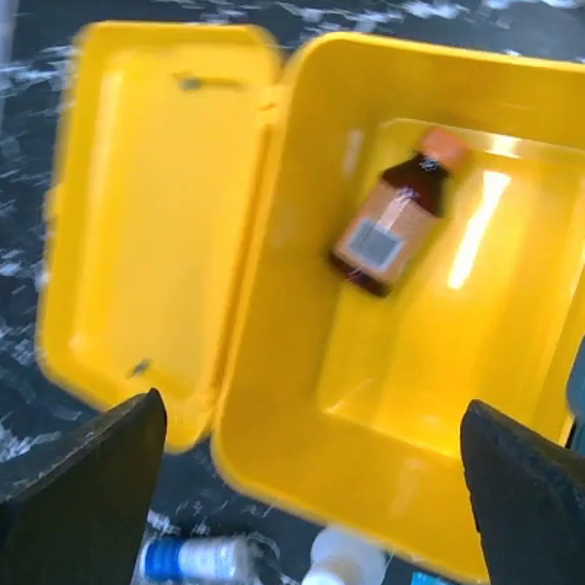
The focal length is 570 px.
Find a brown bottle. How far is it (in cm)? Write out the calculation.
Pixel: (392, 224)
Edge pixels: (354, 281), (451, 134)
Size in pixels = sqrt((451 - 354)^2 + (281 - 134)^2) = 176 px
True size ≈ 9.6 cm
Depth = focal length * true size / size in pixels = 570 * 9.6 / 176 = 31.1 cm
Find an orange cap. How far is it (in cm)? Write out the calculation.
Pixel: (444, 145)
Edge pixels: (426, 135), (462, 159)
Size in pixels = sqrt((462 - 426)^2 + (159 - 135)^2) = 43 px
True size ≈ 2.4 cm
Depth = focal length * true size / size in pixels = 570 * 2.4 / 43 = 31.8 cm
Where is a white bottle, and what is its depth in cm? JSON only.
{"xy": [347, 565], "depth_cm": 31.5}
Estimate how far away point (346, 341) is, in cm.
38.4
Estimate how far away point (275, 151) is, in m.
0.258
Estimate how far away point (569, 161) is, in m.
0.323
